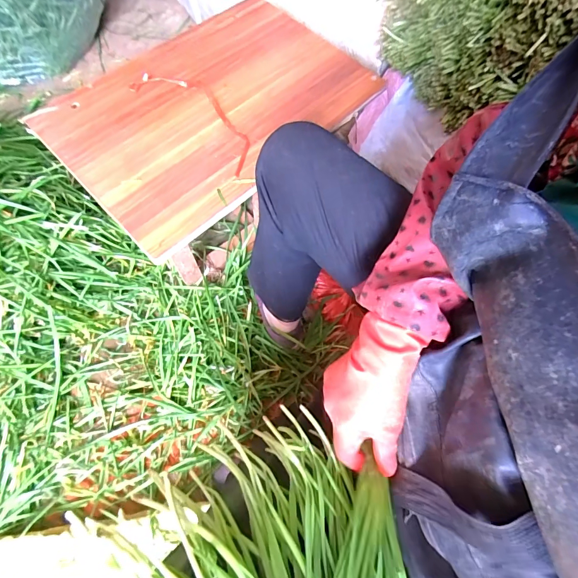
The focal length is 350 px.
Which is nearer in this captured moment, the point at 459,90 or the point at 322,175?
the point at 322,175

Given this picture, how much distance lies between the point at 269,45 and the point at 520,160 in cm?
68.1

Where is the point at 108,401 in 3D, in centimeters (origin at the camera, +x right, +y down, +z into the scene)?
(-36.2, 22.3, 72.2)

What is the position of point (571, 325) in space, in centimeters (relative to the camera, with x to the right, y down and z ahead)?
(14.6, 1.9, 17.9)

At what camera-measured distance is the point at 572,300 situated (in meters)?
0.181

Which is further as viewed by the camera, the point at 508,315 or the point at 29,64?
the point at 29,64

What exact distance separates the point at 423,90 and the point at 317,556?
72.3cm

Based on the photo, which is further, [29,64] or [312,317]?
[29,64]

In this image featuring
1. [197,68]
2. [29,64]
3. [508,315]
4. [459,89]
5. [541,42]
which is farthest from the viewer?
[29,64]

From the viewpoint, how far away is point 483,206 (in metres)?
0.212

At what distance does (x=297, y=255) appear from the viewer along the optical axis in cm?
51.8

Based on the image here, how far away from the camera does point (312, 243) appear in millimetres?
452

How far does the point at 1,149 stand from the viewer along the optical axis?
26.82 inches

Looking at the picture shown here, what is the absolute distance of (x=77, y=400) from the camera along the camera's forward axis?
2.357ft

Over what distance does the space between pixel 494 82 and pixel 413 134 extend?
0.641ft

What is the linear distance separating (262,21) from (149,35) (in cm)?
55.0

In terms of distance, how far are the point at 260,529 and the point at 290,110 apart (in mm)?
629

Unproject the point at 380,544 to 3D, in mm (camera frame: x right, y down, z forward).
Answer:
(76, 212, 299)

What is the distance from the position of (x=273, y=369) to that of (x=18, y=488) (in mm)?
491

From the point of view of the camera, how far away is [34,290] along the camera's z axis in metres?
0.656

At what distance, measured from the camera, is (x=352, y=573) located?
290mm

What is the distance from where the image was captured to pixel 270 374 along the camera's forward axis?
711 mm

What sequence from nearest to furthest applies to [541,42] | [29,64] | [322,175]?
1. [322,175]
2. [541,42]
3. [29,64]
